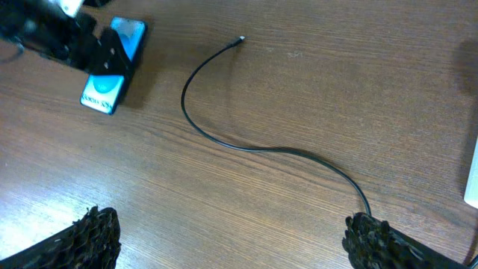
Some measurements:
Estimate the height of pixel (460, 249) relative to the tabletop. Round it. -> Pixel (460, 249) is 0 centimeters above the tabletop.
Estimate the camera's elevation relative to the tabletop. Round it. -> The lens's height over the tabletop is 33 centimeters.
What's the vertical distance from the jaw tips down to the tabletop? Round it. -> The fingertips are 23 centimeters off the tabletop.
